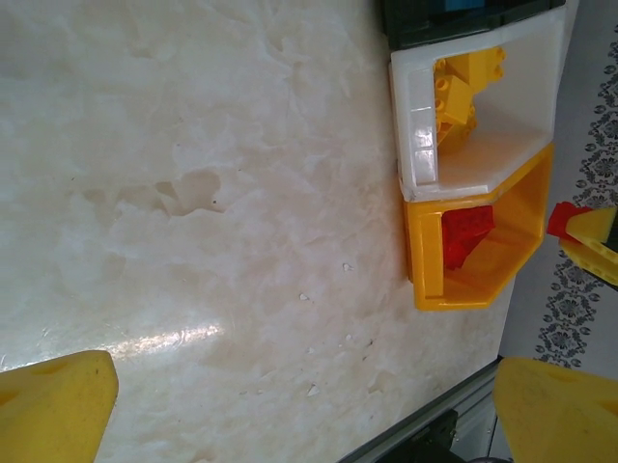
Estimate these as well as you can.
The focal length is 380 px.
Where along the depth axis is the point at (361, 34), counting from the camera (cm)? 28.7 cm.
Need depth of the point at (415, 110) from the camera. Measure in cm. 29.0 cm.
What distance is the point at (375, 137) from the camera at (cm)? 32.2 cm.
